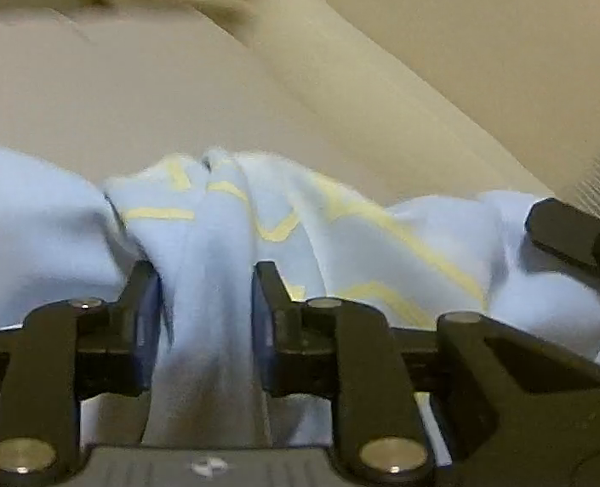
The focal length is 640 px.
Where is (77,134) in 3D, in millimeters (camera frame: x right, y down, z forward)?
(-292, -140, 788)

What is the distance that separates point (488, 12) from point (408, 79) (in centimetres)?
20.1

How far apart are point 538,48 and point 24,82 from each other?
0.85m

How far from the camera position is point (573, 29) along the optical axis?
958 millimetres

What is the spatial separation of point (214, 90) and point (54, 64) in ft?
0.87

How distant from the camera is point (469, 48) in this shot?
3.656 feet

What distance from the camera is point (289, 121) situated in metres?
1.01

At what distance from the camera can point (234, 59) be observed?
3.668 ft

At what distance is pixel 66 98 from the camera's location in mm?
848

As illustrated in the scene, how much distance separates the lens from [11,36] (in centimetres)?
93.6

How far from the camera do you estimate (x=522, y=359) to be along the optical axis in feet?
0.31

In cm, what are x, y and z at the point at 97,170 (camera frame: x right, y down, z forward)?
(-24.9, -8.7, 74.6)

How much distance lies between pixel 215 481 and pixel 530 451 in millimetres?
34

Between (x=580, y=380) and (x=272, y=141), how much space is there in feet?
2.88

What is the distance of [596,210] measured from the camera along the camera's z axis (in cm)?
82.2

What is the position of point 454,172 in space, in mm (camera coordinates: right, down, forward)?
(249, -107, 989)

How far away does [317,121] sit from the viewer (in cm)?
104.5
